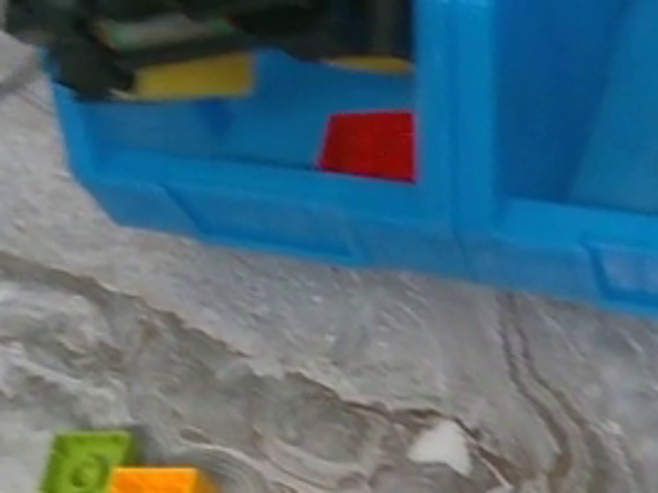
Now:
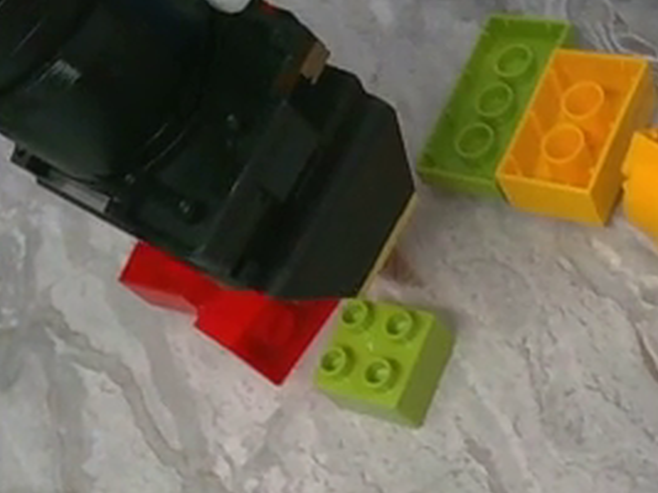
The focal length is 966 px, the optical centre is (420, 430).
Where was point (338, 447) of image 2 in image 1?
out of view
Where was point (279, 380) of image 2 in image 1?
out of view
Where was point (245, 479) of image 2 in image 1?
out of view
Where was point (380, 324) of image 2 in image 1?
out of view
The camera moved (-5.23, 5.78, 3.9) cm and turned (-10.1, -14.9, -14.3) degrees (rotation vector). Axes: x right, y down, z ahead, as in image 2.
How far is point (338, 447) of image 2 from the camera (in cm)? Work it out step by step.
Same point in image 1: out of view, so can't triangulate
Depth ≈ 30.7 cm
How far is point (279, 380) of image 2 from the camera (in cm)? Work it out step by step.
Same point in image 1: out of view, so can't triangulate
Depth ≈ 32.2 cm
